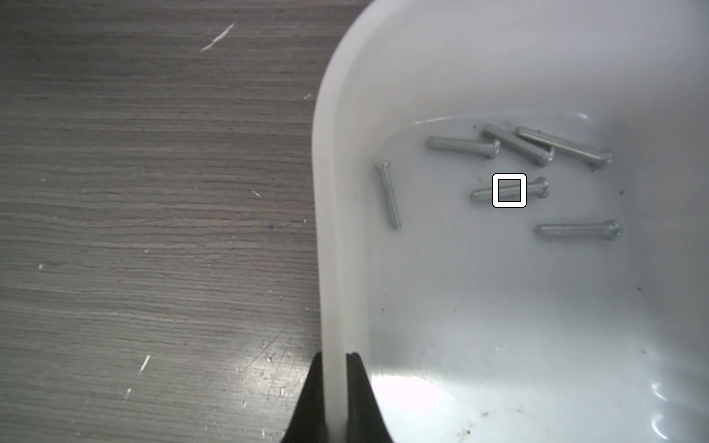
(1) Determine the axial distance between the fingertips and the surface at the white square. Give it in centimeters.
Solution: ~5.6 cm
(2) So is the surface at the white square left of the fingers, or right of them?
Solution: Right
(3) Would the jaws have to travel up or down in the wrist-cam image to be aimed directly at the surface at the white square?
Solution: Up
